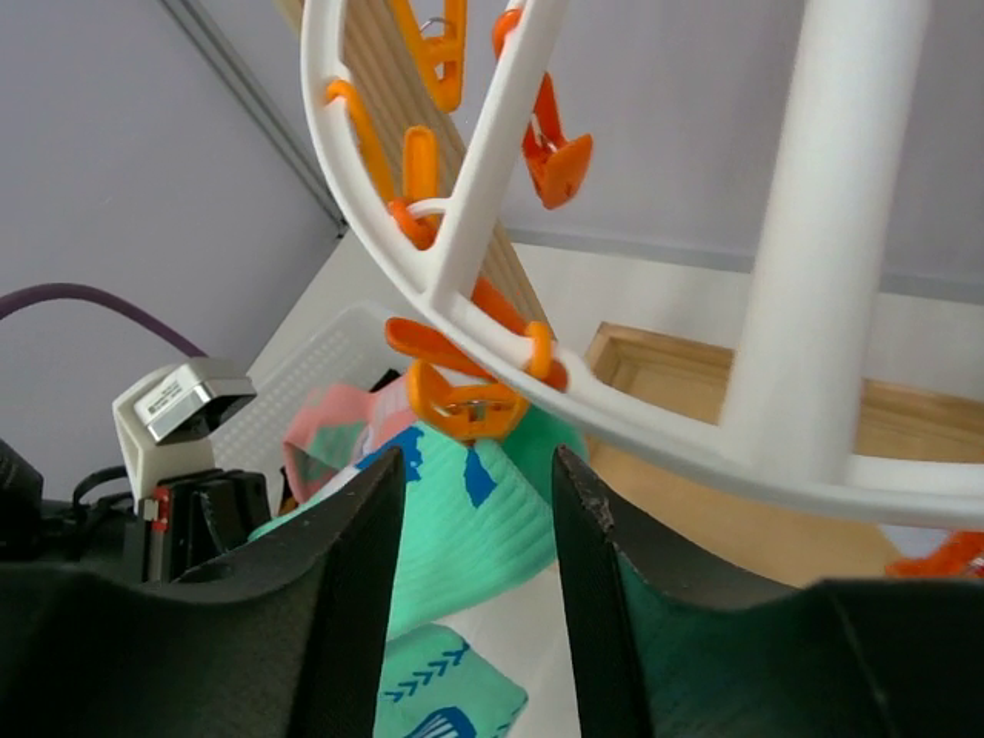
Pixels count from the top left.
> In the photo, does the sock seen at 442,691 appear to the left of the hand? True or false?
true
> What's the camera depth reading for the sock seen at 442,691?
12.6 inches
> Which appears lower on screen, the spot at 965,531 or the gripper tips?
the spot at 965,531
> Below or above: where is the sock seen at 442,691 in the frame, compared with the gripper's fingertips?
below
